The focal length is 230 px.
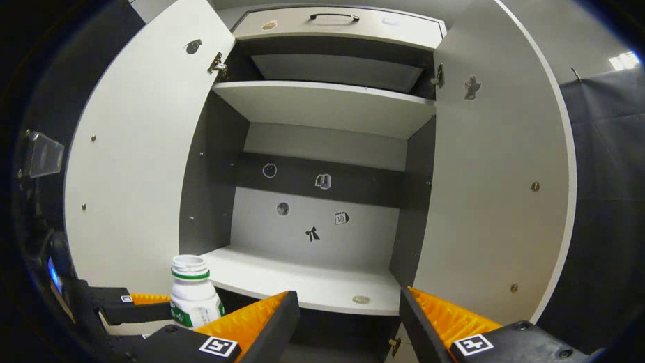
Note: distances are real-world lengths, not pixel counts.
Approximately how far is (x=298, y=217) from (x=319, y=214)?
0.06m

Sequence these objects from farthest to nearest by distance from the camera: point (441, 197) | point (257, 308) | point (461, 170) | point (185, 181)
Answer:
point (185, 181)
point (441, 197)
point (461, 170)
point (257, 308)

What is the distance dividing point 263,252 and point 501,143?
64.3 cm

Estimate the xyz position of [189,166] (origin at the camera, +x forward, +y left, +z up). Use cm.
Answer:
(41.2, 28.4, 3.8)

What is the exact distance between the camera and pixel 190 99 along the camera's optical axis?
35.5 centimetres

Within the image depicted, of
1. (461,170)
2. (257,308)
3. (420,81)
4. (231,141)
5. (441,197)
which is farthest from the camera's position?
(231,141)

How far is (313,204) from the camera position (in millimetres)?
616

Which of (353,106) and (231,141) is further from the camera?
(231,141)

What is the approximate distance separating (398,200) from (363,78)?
0.41 meters

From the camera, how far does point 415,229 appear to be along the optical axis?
43.0 centimetres

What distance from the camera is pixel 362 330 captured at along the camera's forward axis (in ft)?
1.69

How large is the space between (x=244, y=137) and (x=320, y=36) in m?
0.40

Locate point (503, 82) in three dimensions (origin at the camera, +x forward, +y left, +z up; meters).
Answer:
(0.157, -0.189, 0.127)

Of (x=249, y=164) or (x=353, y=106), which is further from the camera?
(x=249, y=164)

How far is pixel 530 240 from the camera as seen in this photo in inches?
4.32

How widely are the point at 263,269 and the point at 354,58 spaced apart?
0.63 metres

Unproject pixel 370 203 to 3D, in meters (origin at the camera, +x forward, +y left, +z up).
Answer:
(0.598, -0.132, -0.067)

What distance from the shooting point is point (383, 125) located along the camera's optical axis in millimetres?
530

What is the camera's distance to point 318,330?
19.86 inches

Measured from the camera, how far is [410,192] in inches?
19.82

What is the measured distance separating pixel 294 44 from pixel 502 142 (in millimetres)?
499

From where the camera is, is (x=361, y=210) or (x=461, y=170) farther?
(x=361, y=210)

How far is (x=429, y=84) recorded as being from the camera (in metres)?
0.40
